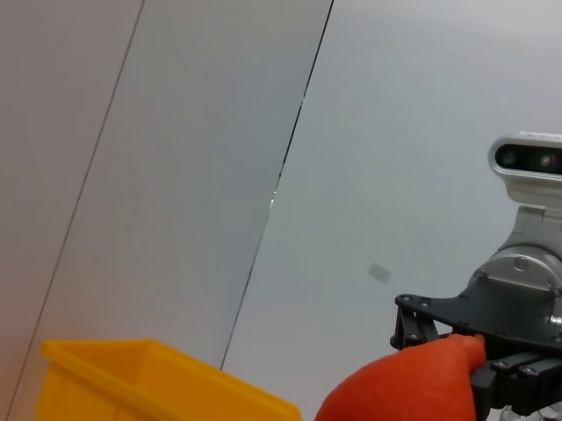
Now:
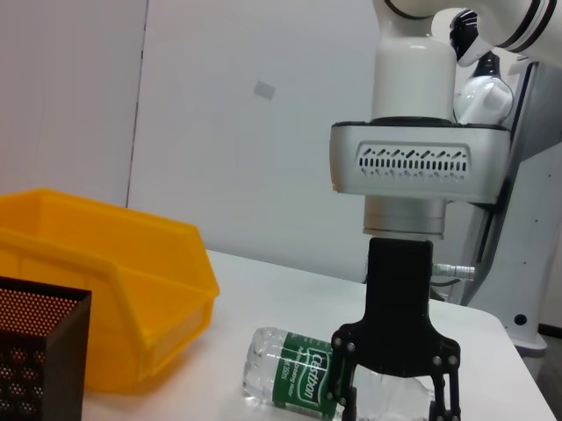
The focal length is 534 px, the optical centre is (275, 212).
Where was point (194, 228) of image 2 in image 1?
[296, 408]
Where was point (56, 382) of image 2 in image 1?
out of view
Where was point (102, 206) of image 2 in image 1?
[204, 367]
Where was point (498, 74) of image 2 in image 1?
out of view
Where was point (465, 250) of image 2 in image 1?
out of view
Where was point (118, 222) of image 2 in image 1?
[218, 387]
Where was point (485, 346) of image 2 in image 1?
out of view
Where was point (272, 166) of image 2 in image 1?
[379, 352]
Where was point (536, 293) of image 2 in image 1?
out of view
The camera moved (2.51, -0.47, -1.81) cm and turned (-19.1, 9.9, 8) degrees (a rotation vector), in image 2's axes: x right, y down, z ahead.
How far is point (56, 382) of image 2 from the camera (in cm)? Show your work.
Same point in image 1: out of view, so can't triangulate
Estimated depth ≈ 32.5 cm
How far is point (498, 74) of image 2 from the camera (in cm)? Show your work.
Same point in image 1: out of view, so can't triangulate
Estimated depth ≈ 206.5 cm
